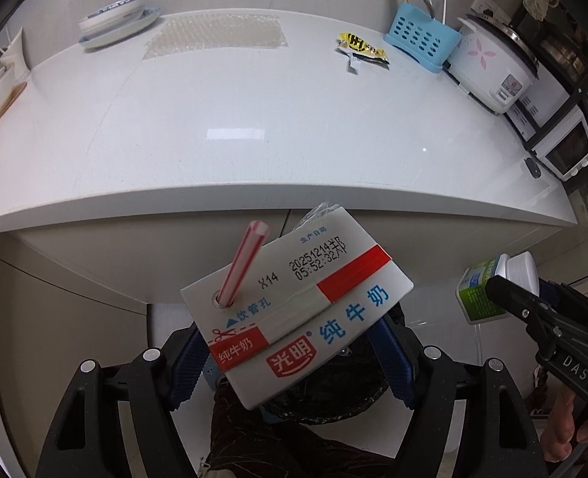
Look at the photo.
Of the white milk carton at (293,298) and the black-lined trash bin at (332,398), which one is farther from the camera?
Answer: The black-lined trash bin
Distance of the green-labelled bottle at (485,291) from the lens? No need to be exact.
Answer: 128 mm
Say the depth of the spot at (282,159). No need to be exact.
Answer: 187 mm
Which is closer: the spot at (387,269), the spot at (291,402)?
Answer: The spot at (387,269)
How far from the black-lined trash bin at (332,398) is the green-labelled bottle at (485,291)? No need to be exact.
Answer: 339 mm
